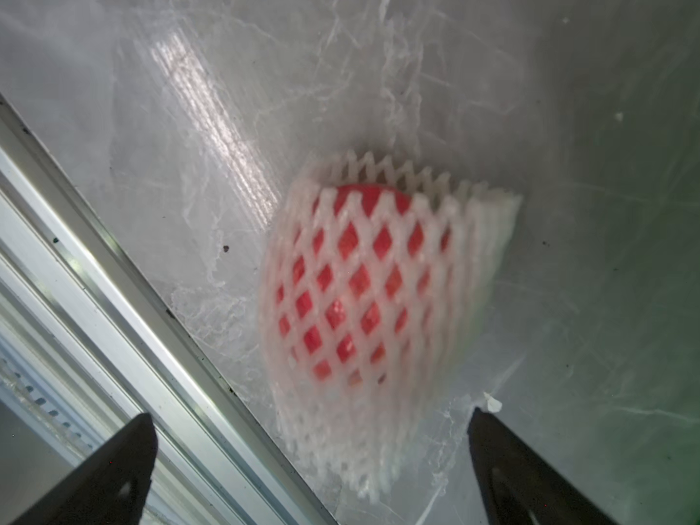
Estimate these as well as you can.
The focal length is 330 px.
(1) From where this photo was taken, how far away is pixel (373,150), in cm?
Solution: I'd say 12.9 centimeters.
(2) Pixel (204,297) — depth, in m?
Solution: About 0.159 meters from the camera.
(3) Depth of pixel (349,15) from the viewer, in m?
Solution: I'd say 0.110 meters.
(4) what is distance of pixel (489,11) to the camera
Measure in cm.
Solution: The camera is 11.0 centimeters from pixel (489,11).
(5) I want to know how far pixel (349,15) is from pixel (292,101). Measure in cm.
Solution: Approximately 3.3 centimeters.
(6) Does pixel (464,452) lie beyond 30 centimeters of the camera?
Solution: Nope
